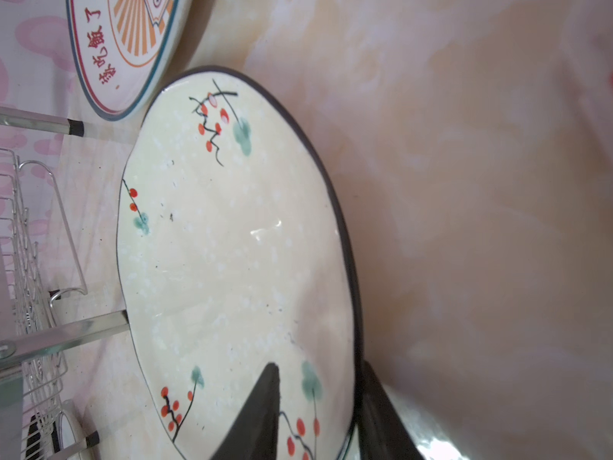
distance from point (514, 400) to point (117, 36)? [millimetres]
about 308 millimetres
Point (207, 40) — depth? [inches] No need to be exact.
about 6 inches
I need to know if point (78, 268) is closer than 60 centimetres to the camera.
yes
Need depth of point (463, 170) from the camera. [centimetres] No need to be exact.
about 7 centimetres
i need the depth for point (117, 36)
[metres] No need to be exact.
about 0.21 metres
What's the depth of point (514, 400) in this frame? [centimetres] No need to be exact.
about 7 centimetres
